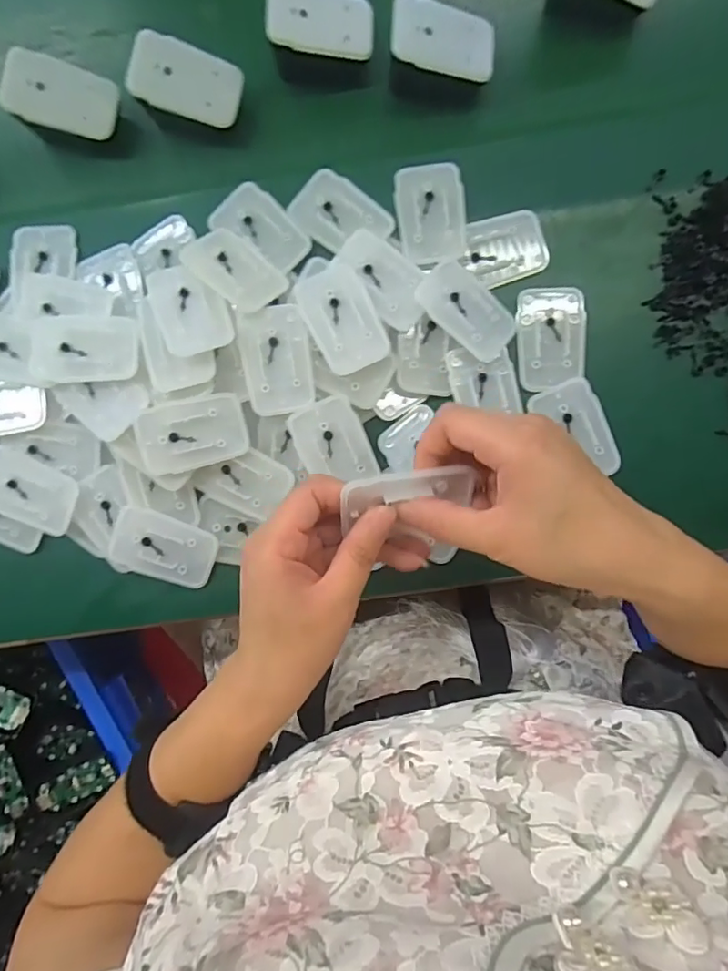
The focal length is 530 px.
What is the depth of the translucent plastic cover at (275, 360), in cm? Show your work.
Endpoints: (267, 306), (290, 414)
Real size ~ 7.2 cm
Size in the image = sqrt((290 - 267)**2 + (414 - 306)**2) = 110 px
Depth = focal length * real size / size in the image = 530 * 7.2 / 110 = 34.7 cm
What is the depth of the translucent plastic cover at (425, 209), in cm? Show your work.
Endpoints: (430, 164), (430, 266)
Real size ~ 7.0 cm
Size in the image = 266 - 164 = 102 px
Depth = focal length * real size / size in the image = 530 * 7.0 / 102 = 36.4 cm
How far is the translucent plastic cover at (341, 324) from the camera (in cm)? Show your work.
Endpoints: (319, 271), (367, 367)
Real size ~ 7.0 cm
Size in the image = sqrt((367 - 319)**2 + (367 - 271)**2) = 107 px
Depth = focal length * real size / size in the image = 530 * 7.0 / 107 = 34.7 cm
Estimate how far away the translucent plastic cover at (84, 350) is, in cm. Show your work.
Endpoints: (30, 350), (138, 350)
Real size ~ 7.2 cm
Size in the image = 138 - 30 = 108 px
Depth = focal length * real size / size in the image = 530 * 7.2 / 108 = 35.3 cm
